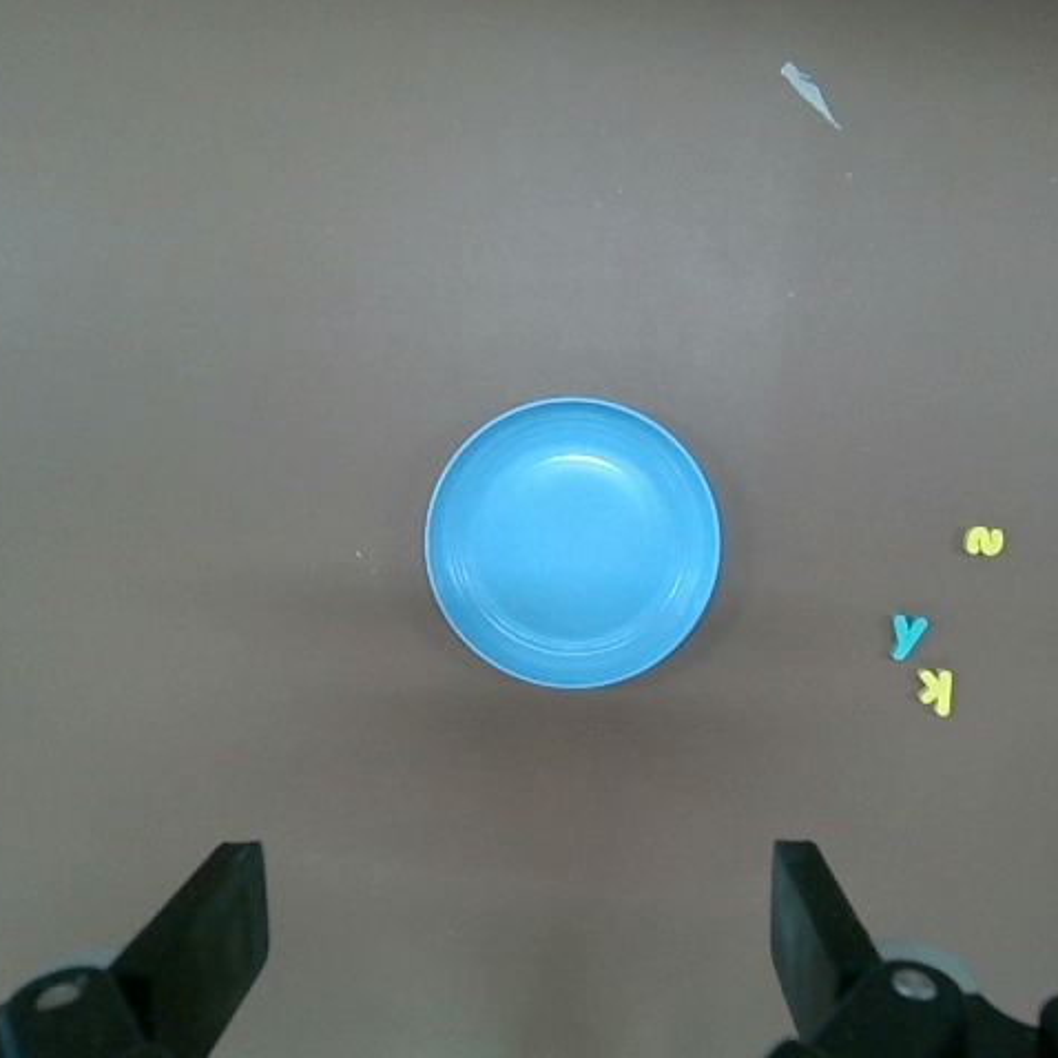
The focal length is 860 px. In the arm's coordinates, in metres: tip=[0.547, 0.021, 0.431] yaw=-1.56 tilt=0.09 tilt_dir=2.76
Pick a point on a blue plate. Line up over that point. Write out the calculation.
Blue plate: at (572, 545)
Where the gripper would land: (582, 519)
Error right in the picture ≈ -0.007 m
Error up in the picture ≈ -0.019 m
Picture right, in the arm's axes = (cos(yaw), sin(yaw)) = (cos(-1.56), sin(-1.56)) = (0.011, -1.000)
Picture up, in the arm's axes = (-sin(yaw), cos(yaw)) = (1.000, 0.011)
Move = error right · picture right + error up · picture up = -0.007 · (0.011, -1.000) + (-0.019) · (1.000, 0.011) = (-0.019, 0.007) m
Goal = tip + move = (0.547, 0.021) + (-0.019, 0.007) = (0.528, 0.028) m
Length of the move = √((-0.019)² + 0.007²) = 0.02025 m
Already lined up (within 0.02 m)? 0.02025 ≥ 0.02, so no
